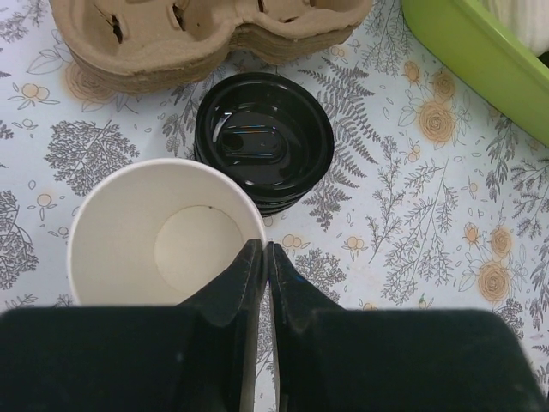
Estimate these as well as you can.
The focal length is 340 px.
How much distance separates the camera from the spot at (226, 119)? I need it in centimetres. approx. 22.3 centimetres
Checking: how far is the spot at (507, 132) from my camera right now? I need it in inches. approx. 14.1 inches
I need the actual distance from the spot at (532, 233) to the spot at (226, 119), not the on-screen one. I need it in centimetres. approx. 35.0 centimetres
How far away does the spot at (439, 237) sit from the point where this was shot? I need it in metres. approx. 0.326 metres
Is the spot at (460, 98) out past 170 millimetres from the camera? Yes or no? yes
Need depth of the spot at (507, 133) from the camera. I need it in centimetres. approx. 35.9 centimetres
